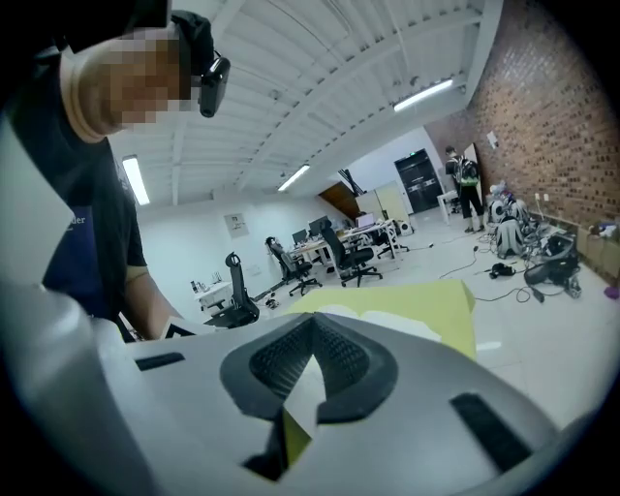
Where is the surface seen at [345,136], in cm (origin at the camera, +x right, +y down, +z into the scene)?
(80.8, -252.3, 297.4)

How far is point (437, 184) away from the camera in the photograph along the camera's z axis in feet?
18.625

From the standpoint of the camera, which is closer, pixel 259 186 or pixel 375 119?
pixel 375 119

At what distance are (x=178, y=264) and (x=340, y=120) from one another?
4368mm

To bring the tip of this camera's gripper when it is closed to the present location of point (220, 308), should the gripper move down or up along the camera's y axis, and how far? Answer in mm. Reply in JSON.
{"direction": "down", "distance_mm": 810}

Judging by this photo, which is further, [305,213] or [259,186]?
[305,213]

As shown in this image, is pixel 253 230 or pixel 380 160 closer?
pixel 253 230

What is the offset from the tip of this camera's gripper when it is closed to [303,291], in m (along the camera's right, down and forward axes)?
(-0.139, 0.893, 2.681)

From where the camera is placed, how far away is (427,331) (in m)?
0.209

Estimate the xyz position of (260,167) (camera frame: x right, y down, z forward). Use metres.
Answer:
(-1.158, -1.721, 3.019)

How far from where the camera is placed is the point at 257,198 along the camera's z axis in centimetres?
399.1

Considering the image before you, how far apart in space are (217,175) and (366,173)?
22.505ft

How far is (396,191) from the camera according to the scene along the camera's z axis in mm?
4831

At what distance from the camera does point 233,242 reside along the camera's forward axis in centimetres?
325.7

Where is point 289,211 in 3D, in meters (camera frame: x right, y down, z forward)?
(-0.718, -1.021, 4.705)

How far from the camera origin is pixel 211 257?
286.1cm

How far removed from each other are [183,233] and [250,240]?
155.9cm

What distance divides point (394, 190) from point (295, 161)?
376.2 cm

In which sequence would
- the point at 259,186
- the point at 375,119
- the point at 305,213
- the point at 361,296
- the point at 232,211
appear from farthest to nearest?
the point at 305,213
the point at 259,186
the point at 232,211
the point at 375,119
the point at 361,296

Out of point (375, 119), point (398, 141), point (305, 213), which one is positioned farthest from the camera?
point (398, 141)

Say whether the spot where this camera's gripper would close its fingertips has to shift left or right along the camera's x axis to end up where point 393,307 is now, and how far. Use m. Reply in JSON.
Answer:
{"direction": "right", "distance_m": 0.232}

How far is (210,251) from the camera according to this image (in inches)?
113.03

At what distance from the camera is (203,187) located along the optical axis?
112.84 inches

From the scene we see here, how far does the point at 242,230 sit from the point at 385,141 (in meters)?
4.195

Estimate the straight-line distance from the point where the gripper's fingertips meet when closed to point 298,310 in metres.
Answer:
0.505

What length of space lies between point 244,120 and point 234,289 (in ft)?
7.774

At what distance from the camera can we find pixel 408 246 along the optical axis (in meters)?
2.810
